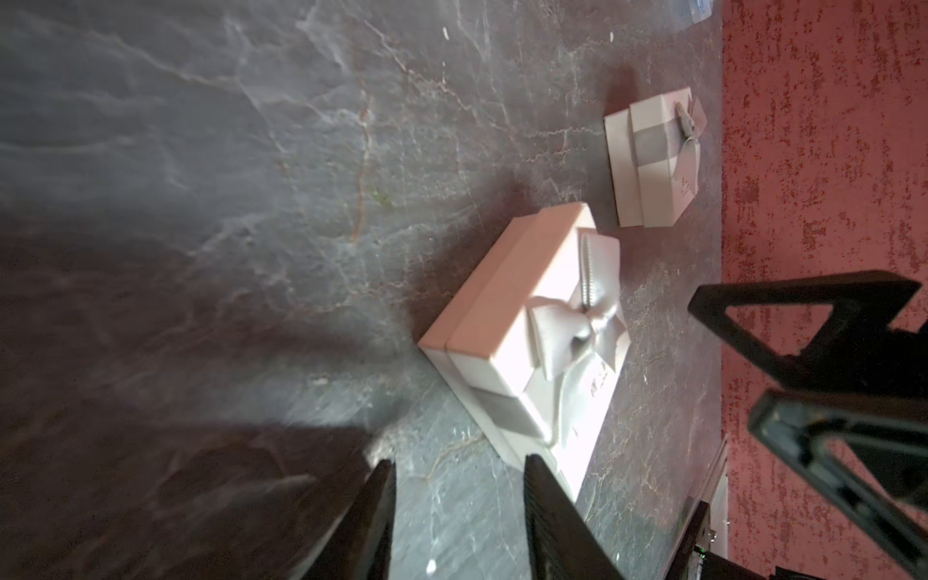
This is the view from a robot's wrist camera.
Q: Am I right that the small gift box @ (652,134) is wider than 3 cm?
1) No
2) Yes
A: 2
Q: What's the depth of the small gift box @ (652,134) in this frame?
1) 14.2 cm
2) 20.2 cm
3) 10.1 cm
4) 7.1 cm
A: 2
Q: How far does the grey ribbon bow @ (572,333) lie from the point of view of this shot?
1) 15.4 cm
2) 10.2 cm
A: 2
